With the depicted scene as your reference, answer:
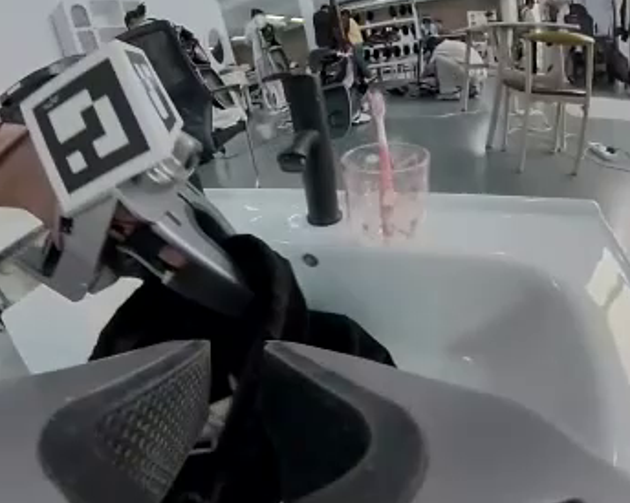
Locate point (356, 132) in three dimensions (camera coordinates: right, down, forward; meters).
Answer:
(0.408, -1.055, 2.411)

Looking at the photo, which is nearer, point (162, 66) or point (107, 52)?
point (107, 52)

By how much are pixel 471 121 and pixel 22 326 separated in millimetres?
2790

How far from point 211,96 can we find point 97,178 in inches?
45.91

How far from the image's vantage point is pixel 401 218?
28.5 cm

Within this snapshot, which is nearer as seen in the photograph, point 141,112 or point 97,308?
point 141,112

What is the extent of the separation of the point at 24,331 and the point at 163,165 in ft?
1.082

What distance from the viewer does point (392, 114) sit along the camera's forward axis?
8.797 ft

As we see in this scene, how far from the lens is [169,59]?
2.691 ft

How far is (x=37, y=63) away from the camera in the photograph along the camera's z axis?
1.115 metres

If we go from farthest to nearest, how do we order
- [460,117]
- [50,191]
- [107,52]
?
[460,117]
[50,191]
[107,52]

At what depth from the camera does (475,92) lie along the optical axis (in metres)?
2.591

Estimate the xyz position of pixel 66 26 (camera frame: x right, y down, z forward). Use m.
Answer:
(-1.989, -1.890, 1.226)

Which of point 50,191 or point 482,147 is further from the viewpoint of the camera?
point 482,147

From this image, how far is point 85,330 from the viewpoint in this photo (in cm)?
24.8

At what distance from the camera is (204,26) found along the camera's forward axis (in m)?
2.881

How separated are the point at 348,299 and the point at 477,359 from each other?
0.158 m

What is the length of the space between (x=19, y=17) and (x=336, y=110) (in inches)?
111.92

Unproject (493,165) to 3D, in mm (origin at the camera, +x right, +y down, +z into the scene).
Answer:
(1086, -465, 1554)

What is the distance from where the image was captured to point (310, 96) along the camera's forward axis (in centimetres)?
26.7

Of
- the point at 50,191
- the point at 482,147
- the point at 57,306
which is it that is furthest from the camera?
the point at 482,147

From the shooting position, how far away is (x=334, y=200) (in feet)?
1.125
